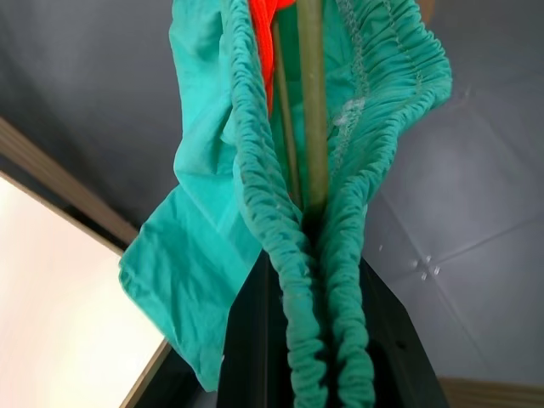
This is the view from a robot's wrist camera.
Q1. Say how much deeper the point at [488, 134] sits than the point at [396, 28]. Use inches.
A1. 35.3 in

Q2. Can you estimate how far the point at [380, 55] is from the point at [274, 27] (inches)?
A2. 1.4 in

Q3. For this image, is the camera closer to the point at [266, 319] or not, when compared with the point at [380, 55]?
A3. yep

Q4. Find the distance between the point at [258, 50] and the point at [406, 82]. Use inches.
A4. 1.9 in

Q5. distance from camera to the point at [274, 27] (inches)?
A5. 4.4 in

